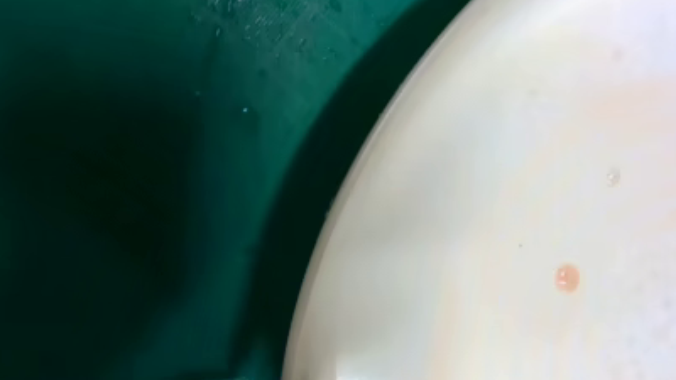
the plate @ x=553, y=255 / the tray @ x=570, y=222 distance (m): 0.007
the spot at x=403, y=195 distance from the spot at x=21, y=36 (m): 0.069
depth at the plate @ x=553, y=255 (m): 0.114
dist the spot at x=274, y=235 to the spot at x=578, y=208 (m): 0.061
